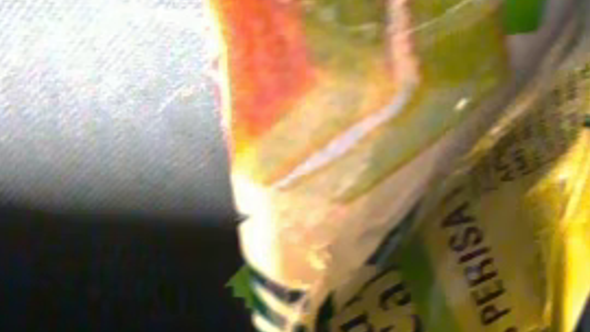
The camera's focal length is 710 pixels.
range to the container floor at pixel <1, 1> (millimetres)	99
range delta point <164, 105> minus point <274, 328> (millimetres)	23
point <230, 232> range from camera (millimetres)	119
